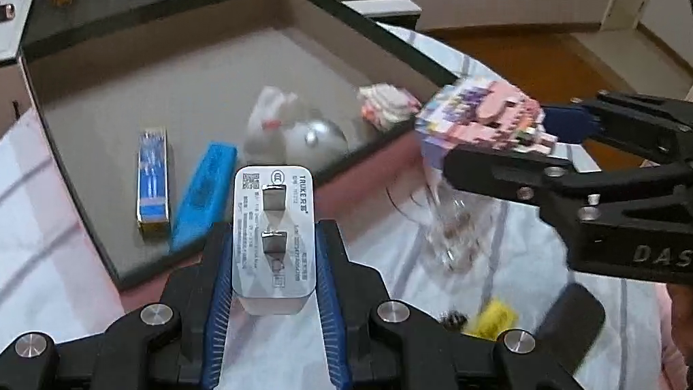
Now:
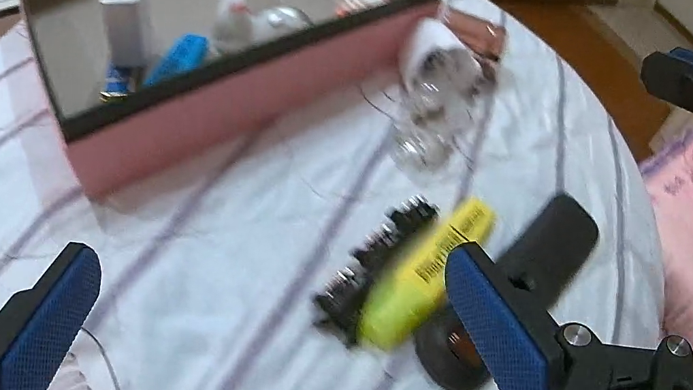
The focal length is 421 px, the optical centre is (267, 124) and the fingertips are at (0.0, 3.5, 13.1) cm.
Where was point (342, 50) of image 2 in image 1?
[375, 165]
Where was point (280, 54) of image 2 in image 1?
[322, 184]
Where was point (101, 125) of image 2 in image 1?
[151, 276]
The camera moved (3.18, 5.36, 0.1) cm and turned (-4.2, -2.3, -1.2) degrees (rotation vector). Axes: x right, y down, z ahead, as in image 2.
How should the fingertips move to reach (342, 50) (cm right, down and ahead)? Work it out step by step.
Same point in image 1: (375, 165)
Lens distortion: small
Corrected for the turn = (375, 165) rotated by (4.2, 2.3, 1.2) degrees = (392, 137)
Parallax in y = 137 - 50 = 87 px
Pixels from centre = 137 - 124 = 13 px
Depth = (focal length * move down - pixels from centre * move ahead) / parallax = (421 * 5.36 - 13 * 0.1) / 87 = (2256.56 - 1.3) / 87 = 2255.26 / 87 = 25.9 cm
Right of the camera = (x - centre x) * depth / focal length = (342 - 267) * 25.9 / 421 = 4.6 cm
Down from the camera = (y - centre y) * depth / focal length = (50 - 124) * 25.9 / 421 = -4.6 cm
Offset = (right, down, depth) - fingertips = (4.6, -4.6, 25.9) - (0.0, 3.5, 13.1) = (4.6, -8.1, 12.8) cm
Between the fingers? no
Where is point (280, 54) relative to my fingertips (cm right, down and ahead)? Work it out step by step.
Same point in image 1: (322, 184)
Lens distortion: small
Corrected for the turn = (322, 184) rotated by (4.2, 2.3, 1.2) degrees = (338, 154)
Parallax in y = 154 - 54 = 100 px
Pixels from centre = 154 - 124 = 30 px
Depth = (focal length * move down - pixels from centre * move ahead) / parallax = (421 * 5.36 - 30 * 0.1) / 100 = (2256.56 - 3) / 100 = 2253.56 / 100 = 22.5 cm
Right of the camera = (x - centre x) * depth / focal length = (280 - 267) * 22.5 / 421 = 0.7 cm
Down from the camera = (y - centre y) * depth / focal length = (54 - 124) * 22.5 / 421 = -3.7 cm
Offset = (right, down, depth) - fingertips = (0.7, -3.7, 22.5) - (0.0, 3.5, 13.1) = (0.7, -7.2, 9.4) cm
Between the fingers? no
